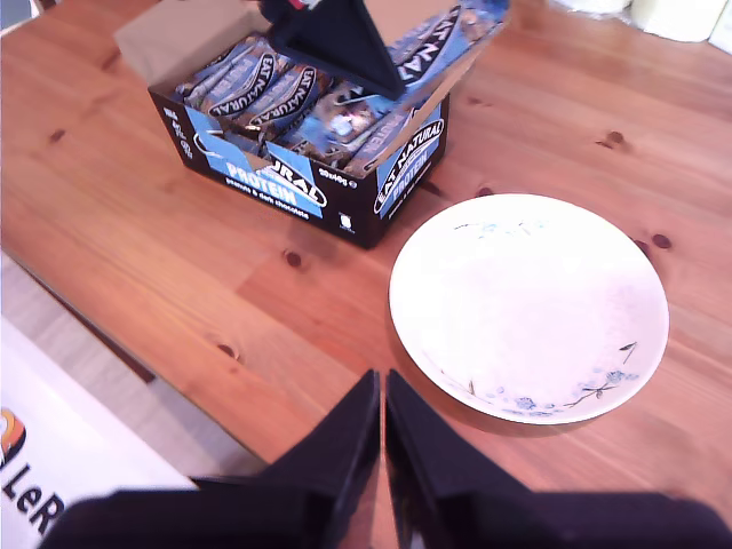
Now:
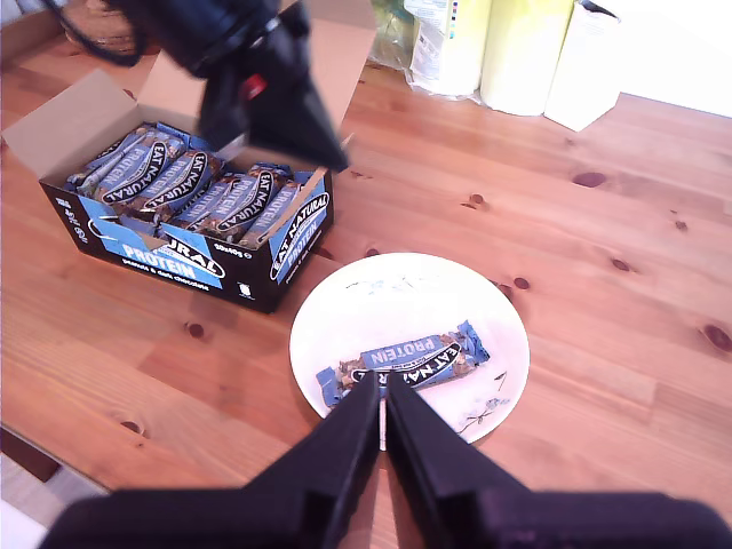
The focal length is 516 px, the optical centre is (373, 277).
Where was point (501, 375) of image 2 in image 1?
[629, 346]
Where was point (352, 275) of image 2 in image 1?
[462, 215]
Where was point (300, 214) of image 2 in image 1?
[411, 142]
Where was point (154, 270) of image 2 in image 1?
[256, 192]
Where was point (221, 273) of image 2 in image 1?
[322, 202]
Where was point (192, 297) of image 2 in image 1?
[292, 224]
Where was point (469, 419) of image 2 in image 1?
[585, 390]
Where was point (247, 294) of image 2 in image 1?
[348, 226]
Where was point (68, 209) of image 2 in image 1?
[175, 121]
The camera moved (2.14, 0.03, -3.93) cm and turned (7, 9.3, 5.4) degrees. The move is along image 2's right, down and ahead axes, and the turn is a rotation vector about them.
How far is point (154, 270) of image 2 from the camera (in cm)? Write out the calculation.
Match in image 1: (256, 192)
Lens distortion: small
With the camera's turn undone = (256, 192) rotated by (-7, -9.3, -5.4) degrees = (161, 269)
Parallax in x = 161 - 154 = 7 px, too small to triangulate
Depth ~ 50.2 cm
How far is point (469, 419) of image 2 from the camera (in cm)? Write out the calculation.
Match in image 1: (585, 390)
Lens distortion: small
With the camera's turn undone = (585, 390) rotated by (-7, -9.3, -5.4) degrees = (510, 434)
Parallax in x = 510 - 469 = 41 px
Pixels from centre = 510 - 373 = 137 px
Depth = (focal length * move right - pixels from centre * move ahead) / parallax = (516 * 2.14 - 137 * (-3.93)) / 41 = (1104.24 - (-538.41)) / 41 = 1642.65 / 41 = 40.1 cm
